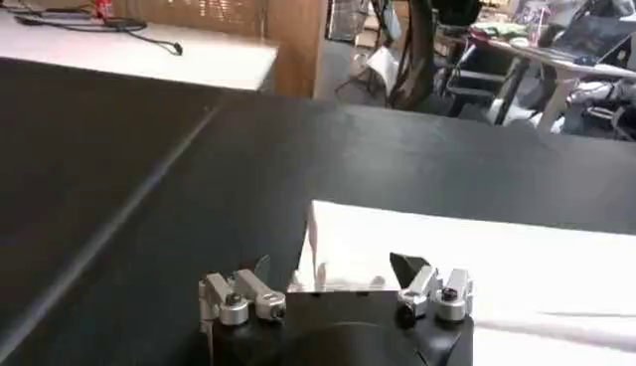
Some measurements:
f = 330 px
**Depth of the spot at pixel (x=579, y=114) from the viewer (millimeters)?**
approximately 2649 millimeters

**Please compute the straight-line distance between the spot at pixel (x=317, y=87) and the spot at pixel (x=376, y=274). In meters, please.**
approximately 0.905 meters

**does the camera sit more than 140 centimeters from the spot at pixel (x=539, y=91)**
yes

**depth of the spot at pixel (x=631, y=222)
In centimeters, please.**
approximately 37.7 centimeters

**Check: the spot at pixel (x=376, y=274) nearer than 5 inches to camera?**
no

